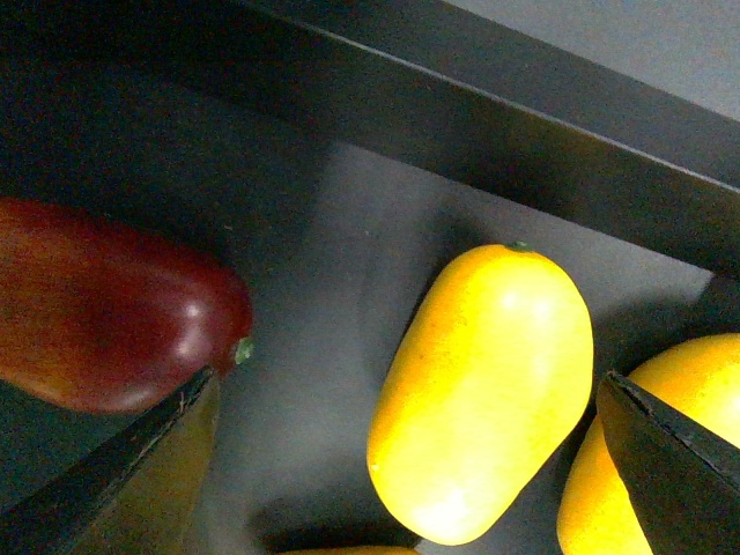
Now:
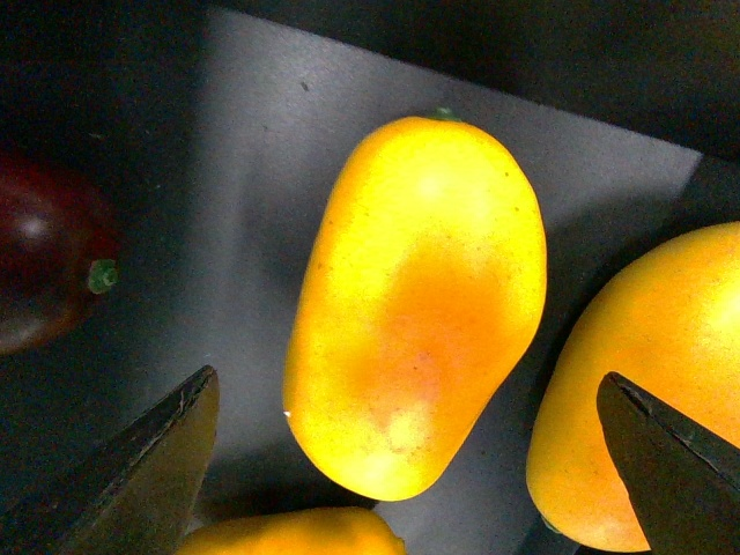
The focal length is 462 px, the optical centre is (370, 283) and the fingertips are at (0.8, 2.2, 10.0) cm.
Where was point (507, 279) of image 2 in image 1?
[563, 379]
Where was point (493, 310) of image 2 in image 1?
[550, 401]
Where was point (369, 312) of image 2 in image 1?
[454, 395]
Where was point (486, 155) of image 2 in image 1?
[555, 284]
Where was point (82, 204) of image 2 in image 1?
[226, 288]
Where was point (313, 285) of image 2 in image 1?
[411, 370]
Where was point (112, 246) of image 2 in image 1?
[248, 324]
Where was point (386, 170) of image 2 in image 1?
[479, 289]
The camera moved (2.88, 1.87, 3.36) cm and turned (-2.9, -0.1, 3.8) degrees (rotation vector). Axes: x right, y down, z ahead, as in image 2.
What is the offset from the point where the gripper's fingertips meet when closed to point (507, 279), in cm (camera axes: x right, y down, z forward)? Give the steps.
In image 1: (563, 379)
Lens distortion: small
With the camera's turn undone = (563, 379) rotated by (2.9, 0.1, -3.8) degrees = (567, 342)
Shift in y = 342 − 279 = 63 px
Pixels from centre = 342 − 283 = 59 px
Depth = (focal length × move down − pixels from centre × move ahead) / shift = (462 × 1.87 − 59 × 3.36) / 63 = (863.94 − 198.24) / 63 = 665.7 / 63 = 10.6 cm
Right of the camera = (x − centre x) × depth / focal length = (507 − 370) × 10.6 / 462 = 3.1 cm
Down from the camera = (y − centre y) × depth / focal length = (279 − 283) × 10.6 / 462 = -0.1 cm
From the fingertips = (right, down, depth) − fingertips = (3.1, -0.1, 10.6) − (0.8, 2.2, 10.0) = (2.3, -2.3, 0.6) cm
If I closed now, would that point be between the fingertips? no
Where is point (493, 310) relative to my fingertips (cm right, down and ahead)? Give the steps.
In image 1: (550, 401)
Lens distortion: small
With the camera's turn undone = (550, 401) rotated by (2.9, 0.1, -3.8) degrees = (556, 364)
Shift in x = 556 − 493 = 63 px
Pixels from centre = 556 − 370 = 186 px
Depth = (focal length × move right − pixels from centre × move ahead) / shift = (462 × 2.88 − 186 × 3.36) / 63 = (1330.56 − 624.96) / 63 = 705.6 / 63 = 11.2 cm
Right of the camera = (x − centre x) × depth / focal length = (493 − 370) × 11.2 / 462 = 3.0 cm
Down from the camera = (y − centre y) × depth / focal length = (310 − 283) × 11.2 / 462 = 0.7 cm
From the fingertips = (right, down, depth) − fingertips = (3.0, 0.7, 11.2) − (0.8, 2.2, 10.0) = (2.2, -1.5, 1.2) cm
If I closed now, would that point be between the fingertips? no
